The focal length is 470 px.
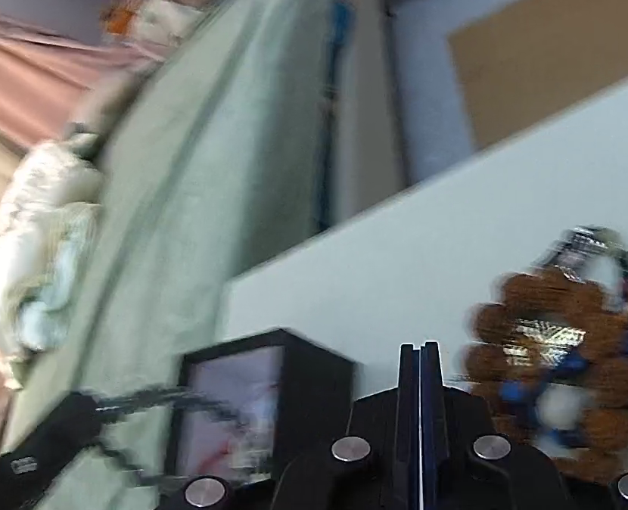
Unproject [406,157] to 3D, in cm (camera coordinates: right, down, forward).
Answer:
(21.2, -22.8, 105.0)

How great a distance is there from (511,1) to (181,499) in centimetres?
134.1

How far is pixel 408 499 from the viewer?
2.86 inches

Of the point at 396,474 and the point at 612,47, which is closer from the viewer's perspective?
the point at 396,474

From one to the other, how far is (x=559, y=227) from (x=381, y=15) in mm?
1328

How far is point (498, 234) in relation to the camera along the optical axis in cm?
23.4

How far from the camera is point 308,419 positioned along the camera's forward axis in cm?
22.3

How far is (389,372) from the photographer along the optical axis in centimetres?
24.6

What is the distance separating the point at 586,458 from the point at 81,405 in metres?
0.19

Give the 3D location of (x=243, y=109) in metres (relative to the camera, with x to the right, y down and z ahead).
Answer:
(-0.107, -0.205, 0.642)

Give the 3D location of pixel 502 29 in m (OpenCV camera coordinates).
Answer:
(0.461, -0.582, 1.021)

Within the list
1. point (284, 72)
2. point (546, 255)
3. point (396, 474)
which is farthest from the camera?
point (284, 72)

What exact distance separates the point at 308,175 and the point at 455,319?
0.42 meters

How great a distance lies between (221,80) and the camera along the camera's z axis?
0.79m

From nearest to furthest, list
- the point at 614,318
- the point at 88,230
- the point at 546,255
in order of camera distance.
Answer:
1. the point at 614,318
2. the point at 546,255
3. the point at 88,230

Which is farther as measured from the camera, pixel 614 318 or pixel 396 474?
pixel 614 318

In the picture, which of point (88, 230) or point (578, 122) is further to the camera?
point (88, 230)

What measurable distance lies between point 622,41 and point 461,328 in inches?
34.73

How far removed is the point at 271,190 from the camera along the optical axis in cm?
54.2

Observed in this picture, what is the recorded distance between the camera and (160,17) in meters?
1.62

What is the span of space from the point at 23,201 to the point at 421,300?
1.44 metres

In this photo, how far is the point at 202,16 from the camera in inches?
57.79

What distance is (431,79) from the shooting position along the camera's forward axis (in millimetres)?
1135
